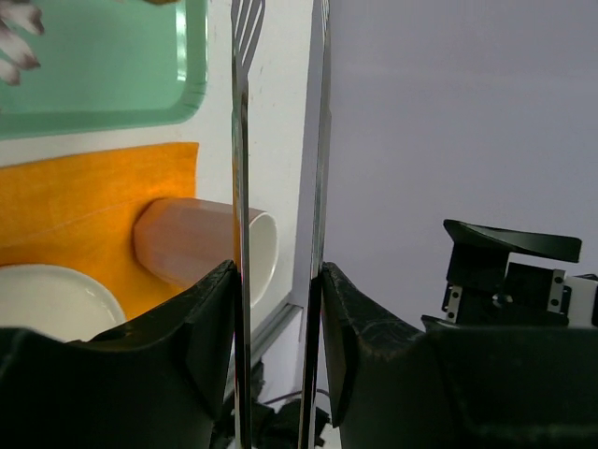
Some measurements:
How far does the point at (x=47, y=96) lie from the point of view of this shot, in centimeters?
23.0 centimeters.

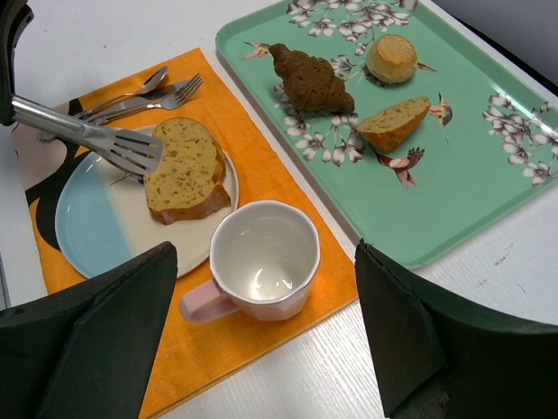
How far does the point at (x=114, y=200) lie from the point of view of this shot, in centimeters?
41.4 centimeters.

